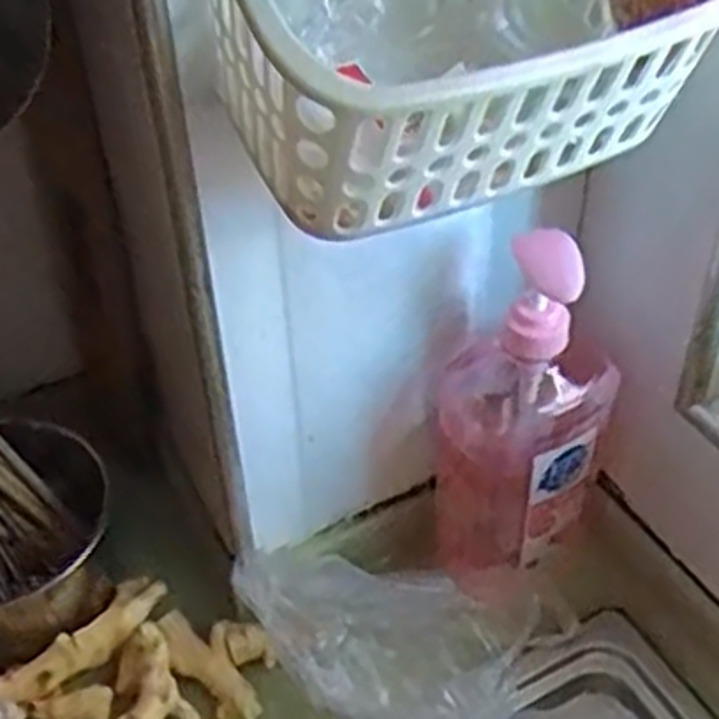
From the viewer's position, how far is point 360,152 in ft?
1.205

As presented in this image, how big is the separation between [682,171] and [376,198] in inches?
10.95

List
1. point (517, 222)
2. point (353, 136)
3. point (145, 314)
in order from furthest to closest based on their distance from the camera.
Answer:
point (145, 314)
point (517, 222)
point (353, 136)

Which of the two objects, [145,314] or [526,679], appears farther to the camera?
[145,314]

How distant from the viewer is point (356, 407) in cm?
64.2

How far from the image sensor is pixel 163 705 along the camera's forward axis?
2.109 ft

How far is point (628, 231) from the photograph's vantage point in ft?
2.048

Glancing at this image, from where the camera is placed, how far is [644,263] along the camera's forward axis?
2.076 feet

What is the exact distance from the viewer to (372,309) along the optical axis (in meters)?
0.590

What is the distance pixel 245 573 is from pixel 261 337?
16.3cm

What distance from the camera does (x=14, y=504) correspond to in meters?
0.712

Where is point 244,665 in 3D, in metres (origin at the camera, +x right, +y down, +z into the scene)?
(-0.074, 0.195, 0.667)

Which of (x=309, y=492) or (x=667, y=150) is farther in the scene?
(x=309, y=492)

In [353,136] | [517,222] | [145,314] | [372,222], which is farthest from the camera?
[145,314]

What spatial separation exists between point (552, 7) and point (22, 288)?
44.4cm

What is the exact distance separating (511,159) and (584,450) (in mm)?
258

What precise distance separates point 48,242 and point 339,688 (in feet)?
1.247

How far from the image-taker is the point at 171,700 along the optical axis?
64.6 cm

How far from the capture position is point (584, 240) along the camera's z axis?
0.627 m

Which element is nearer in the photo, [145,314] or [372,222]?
[372,222]

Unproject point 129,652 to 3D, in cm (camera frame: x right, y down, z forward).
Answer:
(-14.4, 18.4, 65.3)

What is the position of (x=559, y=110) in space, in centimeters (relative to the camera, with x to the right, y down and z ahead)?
(7.5, -9.3, 40.0)

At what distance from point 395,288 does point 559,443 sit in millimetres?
128
